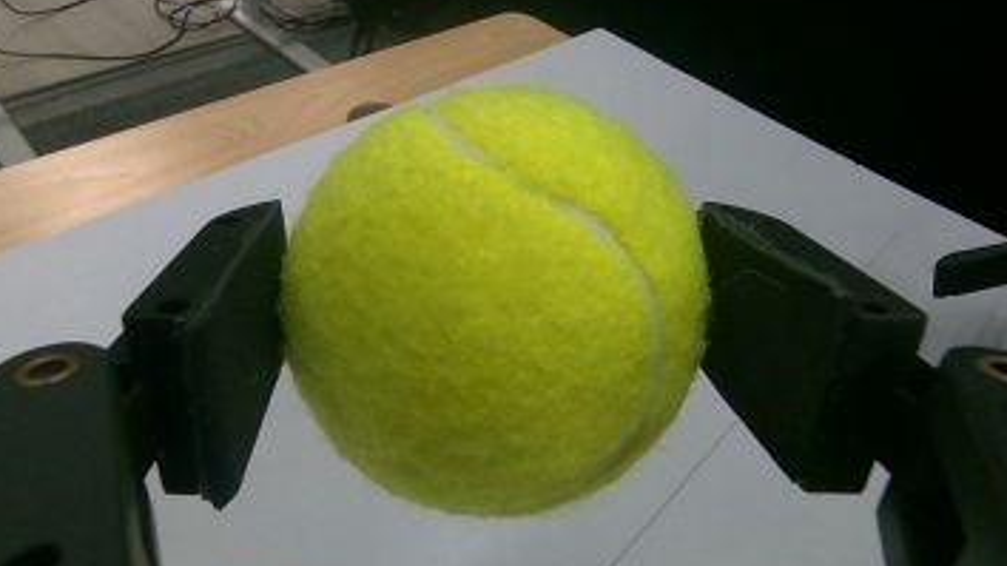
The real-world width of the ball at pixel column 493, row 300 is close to 2.6 in.
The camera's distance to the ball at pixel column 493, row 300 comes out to 3.2 in.
